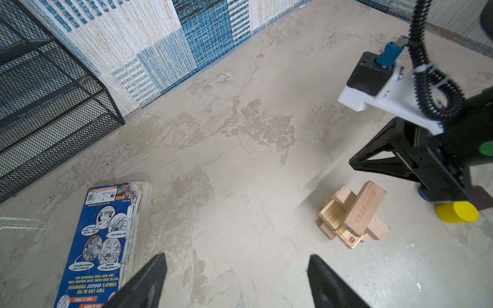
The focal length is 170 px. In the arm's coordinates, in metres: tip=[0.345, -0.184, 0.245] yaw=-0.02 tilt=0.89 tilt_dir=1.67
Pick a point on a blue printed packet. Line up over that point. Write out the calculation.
Blue printed packet: at (104, 240)
Spot straight below the gripper: (254, 234)
Gap right in the picture ≈ -0.264 m
Gap up in the picture ≈ -0.005 m
Picture right, in the arm's axes = (cos(yaw), sin(yaw)) = (cos(-0.02), sin(-0.02)) = (1.000, -0.020)
Picture up, in the arm's axes = (-sin(yaw), cos(yaw)) = (0.020, 1.000)
Move = gap right × picture right + gap up × picture up = -0.264 × (1.000, -0.020) + (-0.005) × (0.020, 1.000) = (-0.264, 0.000) m
New position = tip + move = (0.345, -0.184) + (-0.264, 0.000) = (0.081, -0.184) m
Distance to move = √((-0.264)² + 0.000²) = 0.264 m
Lined up to begin with (within 0.02 m)? 0.264 ≥ 0.02, so no
